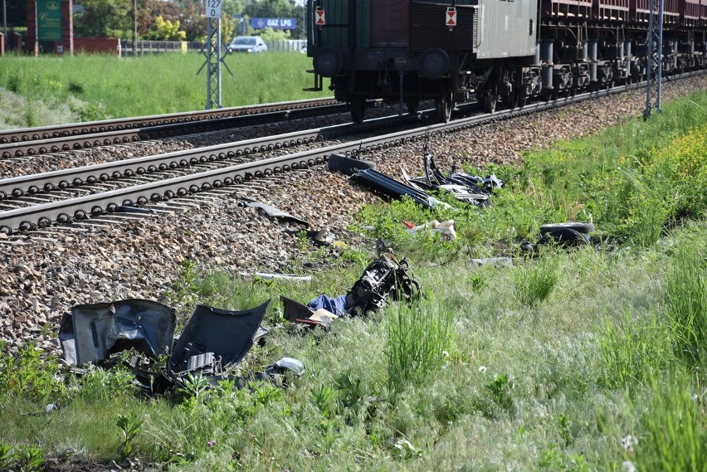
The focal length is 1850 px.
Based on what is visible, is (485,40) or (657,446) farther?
(485,40)

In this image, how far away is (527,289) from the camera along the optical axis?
14.1 metres

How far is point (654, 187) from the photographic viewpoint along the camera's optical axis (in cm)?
2195

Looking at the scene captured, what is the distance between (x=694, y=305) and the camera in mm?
10328

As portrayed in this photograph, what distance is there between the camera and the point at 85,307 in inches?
482

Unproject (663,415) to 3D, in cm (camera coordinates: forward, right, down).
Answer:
(644, 108, 62)

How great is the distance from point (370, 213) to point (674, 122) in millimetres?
18997

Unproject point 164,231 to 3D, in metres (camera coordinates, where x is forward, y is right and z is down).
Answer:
(17.75, -1.81, -0.05)

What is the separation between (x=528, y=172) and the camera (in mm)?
27281

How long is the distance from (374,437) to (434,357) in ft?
5.51

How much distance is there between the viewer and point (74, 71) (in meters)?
54.6

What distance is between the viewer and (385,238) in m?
19.9

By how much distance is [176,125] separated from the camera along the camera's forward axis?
32656mm

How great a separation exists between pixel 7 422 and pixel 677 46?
6940cm

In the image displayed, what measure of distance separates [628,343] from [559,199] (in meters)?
15.1

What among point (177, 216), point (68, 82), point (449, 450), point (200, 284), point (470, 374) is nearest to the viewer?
point (449, 450)

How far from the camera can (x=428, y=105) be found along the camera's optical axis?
46156 mm

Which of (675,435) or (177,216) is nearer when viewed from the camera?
(675,435)

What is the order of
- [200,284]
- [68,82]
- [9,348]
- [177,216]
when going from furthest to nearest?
1. [68,82]
2. [177,216]
3. [200,284]
4. [9,348]

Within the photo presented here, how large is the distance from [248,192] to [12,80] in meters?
25.6

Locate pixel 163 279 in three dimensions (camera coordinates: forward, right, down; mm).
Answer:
(15687, -1613, 365)

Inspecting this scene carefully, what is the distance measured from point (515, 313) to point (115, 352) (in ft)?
9.43
